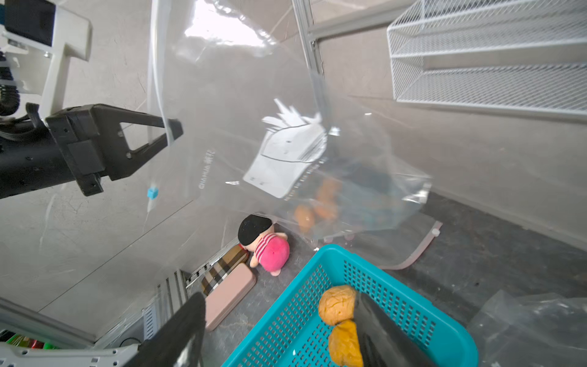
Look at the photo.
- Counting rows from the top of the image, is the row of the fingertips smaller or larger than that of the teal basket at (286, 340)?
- smaller
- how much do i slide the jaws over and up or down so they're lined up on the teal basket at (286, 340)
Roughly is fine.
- 0 centimeters right and 36 centimeters down
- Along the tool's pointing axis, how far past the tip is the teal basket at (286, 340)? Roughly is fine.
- 18 centimeters
